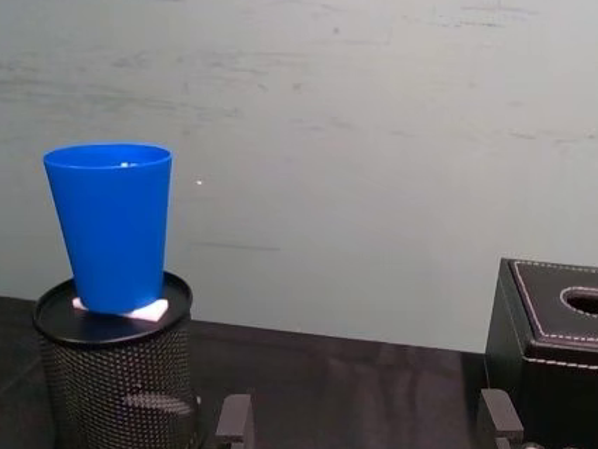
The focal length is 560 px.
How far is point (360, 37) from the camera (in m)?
0.68
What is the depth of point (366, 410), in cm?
38.1
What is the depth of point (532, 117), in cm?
68.0
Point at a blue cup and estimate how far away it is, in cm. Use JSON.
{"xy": [111, 223], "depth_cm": 26.7}
